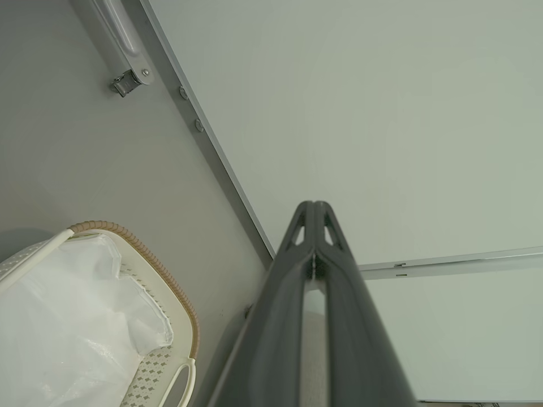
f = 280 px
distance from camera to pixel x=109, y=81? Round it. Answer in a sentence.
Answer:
Seen from the camera, pixel x=109, y=81 lies at a depth of 0.59 metres.
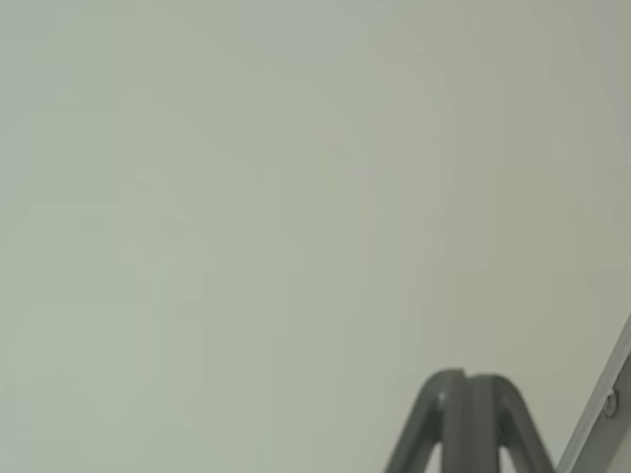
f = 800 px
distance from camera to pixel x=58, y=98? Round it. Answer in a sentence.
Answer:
Seen from the camera, pixel x=58, y=98 lies at a depth of 0.69 metres.
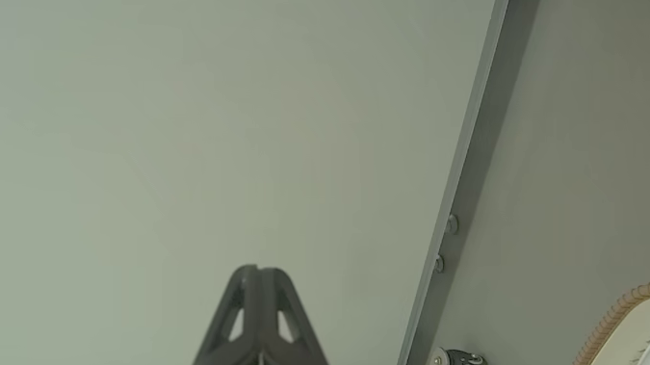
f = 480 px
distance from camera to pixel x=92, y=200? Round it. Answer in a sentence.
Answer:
Seen from the camera, pixel x=92, y=200 lies at a depth of 0.68 metres.
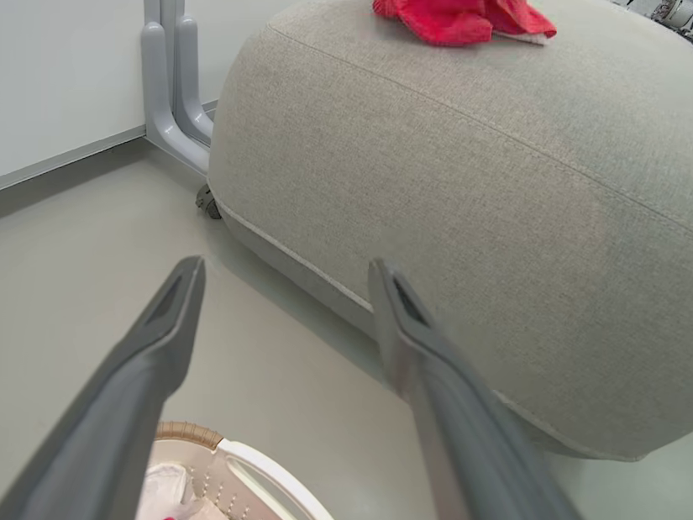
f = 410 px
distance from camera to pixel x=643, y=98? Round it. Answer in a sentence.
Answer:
Seen from the camera, pixel x=643, y=98 lies at a depth of 0.40 metres.
